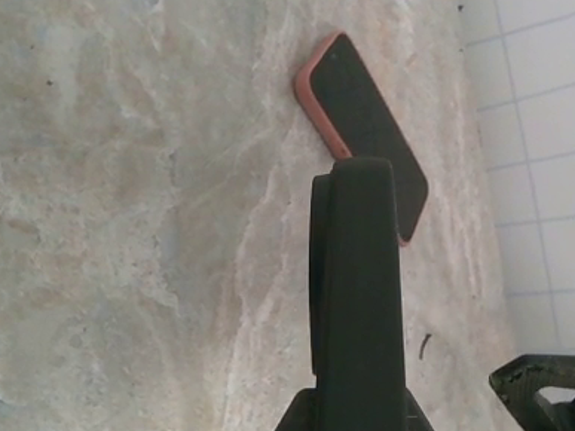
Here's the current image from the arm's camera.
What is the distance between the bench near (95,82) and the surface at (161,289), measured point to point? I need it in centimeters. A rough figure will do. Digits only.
9
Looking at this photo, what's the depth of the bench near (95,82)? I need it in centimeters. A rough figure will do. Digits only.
26
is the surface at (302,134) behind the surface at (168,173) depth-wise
yes
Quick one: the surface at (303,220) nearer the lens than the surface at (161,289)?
no
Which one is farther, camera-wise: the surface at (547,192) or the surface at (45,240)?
surface at (547,192)
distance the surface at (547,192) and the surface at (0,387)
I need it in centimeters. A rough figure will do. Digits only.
56
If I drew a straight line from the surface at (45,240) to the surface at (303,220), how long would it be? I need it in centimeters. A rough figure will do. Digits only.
16
